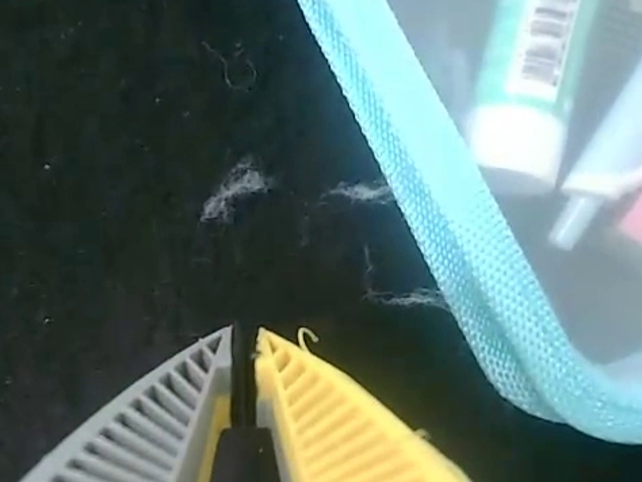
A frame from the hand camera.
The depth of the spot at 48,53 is 132 millimetres.
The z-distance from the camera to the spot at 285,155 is 139 millimetres.
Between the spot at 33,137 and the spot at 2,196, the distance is 14 millimetres.
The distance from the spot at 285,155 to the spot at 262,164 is 6 millimetres.
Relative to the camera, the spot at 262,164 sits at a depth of 139 millimetres.
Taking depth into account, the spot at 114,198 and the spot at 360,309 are 60 millimetres apart.
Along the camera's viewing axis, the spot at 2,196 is 132 millimetres out.
